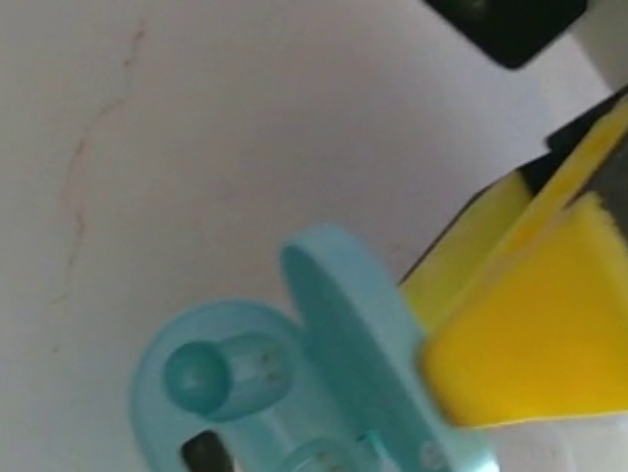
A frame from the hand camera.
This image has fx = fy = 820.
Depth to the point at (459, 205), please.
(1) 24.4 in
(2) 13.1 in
2
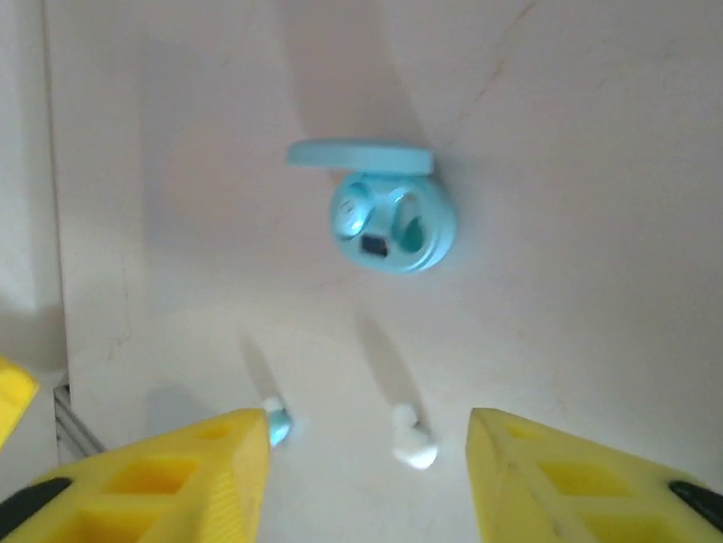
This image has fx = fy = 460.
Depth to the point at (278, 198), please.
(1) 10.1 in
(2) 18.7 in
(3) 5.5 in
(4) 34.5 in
1
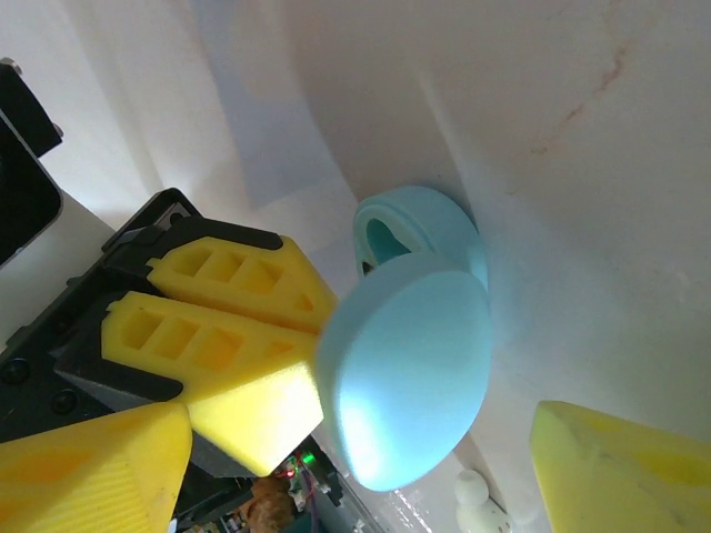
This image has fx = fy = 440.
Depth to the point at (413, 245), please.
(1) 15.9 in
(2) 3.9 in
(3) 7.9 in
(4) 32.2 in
2
